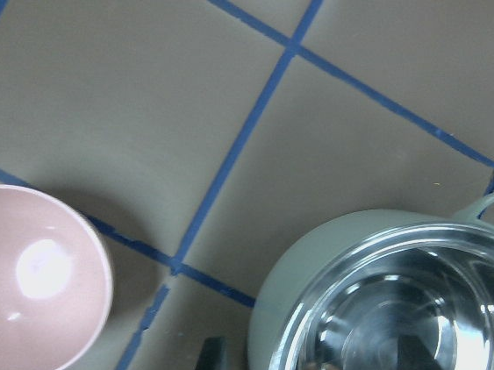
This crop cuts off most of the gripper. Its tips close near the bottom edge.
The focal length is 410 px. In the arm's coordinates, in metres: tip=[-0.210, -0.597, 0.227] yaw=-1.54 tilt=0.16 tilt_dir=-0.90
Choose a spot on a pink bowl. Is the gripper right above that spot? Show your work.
Pink bowl: at (53, 266)
Where the gripper would land: (261, 269)
Error right in the picture ≈ -0.185 m
Error up in the picture ≈ 0.009 m
Picture right, in the arm's axes = (cos(yaw), sin(yaw)) = (cos(-1.54), sin(-1.54)) = (0.031, -1.000)
Picture up, in the arm's axes = (-sin(yaw), cos(yaw)) = (1.000, 0.031)
Move = error right * picture right + error up * picture up = -0.185 * (0.031, -1.000) + 0.009 * (1.000, 0.031) = (0.003, 0.185) m
Target = tip + move = (-0.210, -0.597) + (0.003, 0.185) = (-0.207, -0.412) m
Length of the move = sqrt(0.003^2 + 0.185^2) = 0.185 m
Lined up (within 0.02 m)? 0.185 >= 0.02, so no
